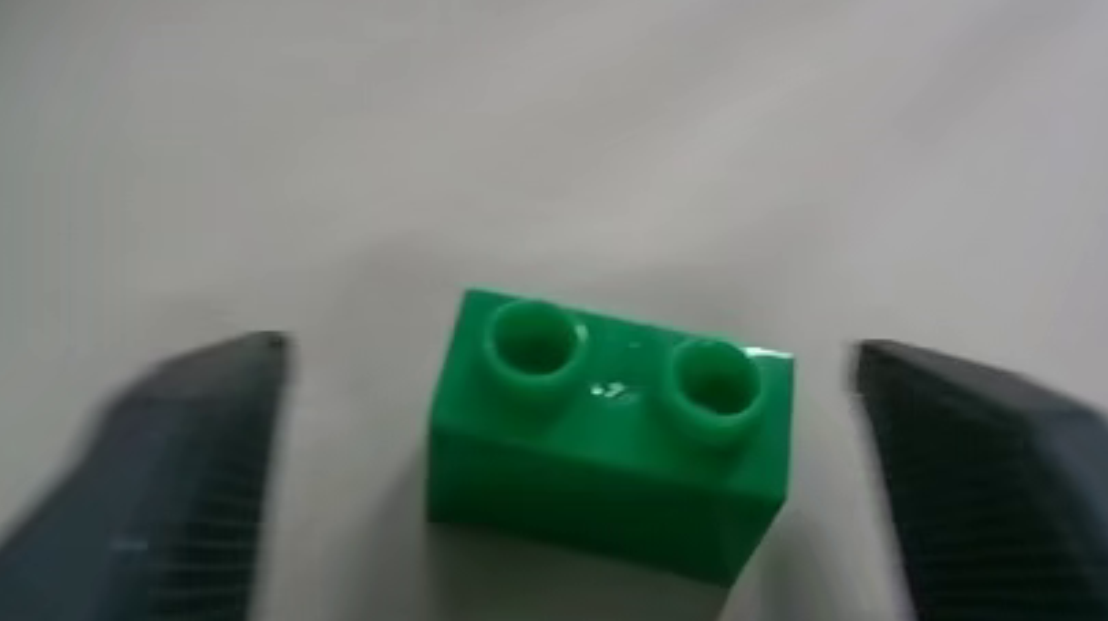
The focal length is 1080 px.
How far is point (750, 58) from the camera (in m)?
0.154
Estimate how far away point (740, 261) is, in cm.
13.0
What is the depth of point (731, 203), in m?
0.136
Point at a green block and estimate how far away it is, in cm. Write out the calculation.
Pixel: (592, 433)
Opposite edges: (436, 399), (786, 476)
Span in pixels = sqrt((786 - 436)^2 + (476 - 399)^2) = 358 px
Physical span: about 3.1 cm
Distance from the camera = focal length * physical span / span in pixels = 1080 * 3.1 / 358 = 9.4 cm
